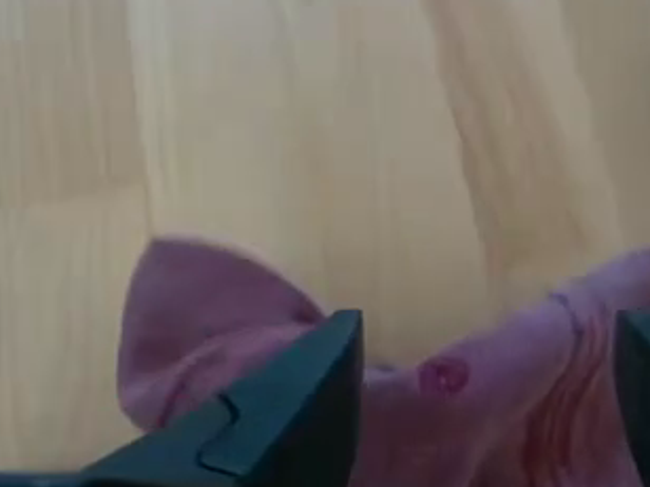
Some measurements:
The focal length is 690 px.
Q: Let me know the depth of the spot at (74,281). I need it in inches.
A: The depth is 8.1 in.
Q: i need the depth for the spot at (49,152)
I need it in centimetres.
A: Roughly 21.4 cm.
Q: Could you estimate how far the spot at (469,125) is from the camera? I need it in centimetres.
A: 22.4 cm from the camera.
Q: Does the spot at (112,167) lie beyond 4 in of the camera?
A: yes
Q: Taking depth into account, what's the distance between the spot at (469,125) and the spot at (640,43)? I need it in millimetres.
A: roughly 76 mm
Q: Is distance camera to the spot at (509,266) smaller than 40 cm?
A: yes
